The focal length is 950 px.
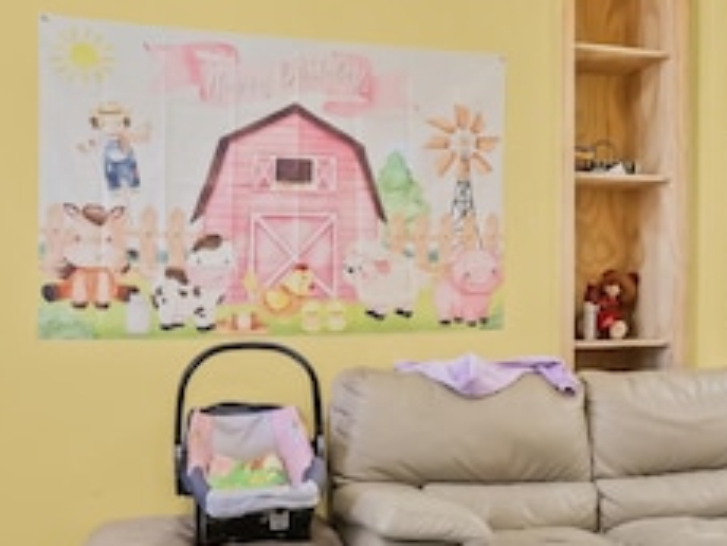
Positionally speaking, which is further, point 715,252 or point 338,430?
point 715,252

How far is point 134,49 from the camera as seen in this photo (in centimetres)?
326

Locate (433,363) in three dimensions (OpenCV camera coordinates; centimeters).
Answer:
(25, 31, 324)

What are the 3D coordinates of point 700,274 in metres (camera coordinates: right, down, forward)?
(1.37, 0.01, 3.71)

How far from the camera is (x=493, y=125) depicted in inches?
140

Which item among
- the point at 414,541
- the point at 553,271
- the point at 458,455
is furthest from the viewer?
the point at 553,271

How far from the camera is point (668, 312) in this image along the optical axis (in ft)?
12.3

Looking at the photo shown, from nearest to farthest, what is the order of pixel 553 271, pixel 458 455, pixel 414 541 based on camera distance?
pixel 414 541
pixel 458 455
pixel 553 271

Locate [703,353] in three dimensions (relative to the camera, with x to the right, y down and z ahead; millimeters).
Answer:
(1386, 331, 3706)

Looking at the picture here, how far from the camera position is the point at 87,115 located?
3229mm

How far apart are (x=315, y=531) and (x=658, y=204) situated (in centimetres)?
198

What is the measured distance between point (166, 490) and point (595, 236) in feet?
6.58

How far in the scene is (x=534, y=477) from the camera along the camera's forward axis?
3087 millimetres

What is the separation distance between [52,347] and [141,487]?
20.9 inches

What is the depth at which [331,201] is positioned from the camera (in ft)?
11.2

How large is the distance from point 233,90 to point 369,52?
0.50m

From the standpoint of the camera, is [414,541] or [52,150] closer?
[414,541]

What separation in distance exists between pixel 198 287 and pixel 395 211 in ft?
2.40

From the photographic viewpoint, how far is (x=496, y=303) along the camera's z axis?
3.53m

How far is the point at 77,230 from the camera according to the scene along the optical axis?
320 centimetres

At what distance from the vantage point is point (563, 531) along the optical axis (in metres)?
2.94

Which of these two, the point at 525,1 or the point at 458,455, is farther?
the point at 525,1

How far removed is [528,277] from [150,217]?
4.46 ft
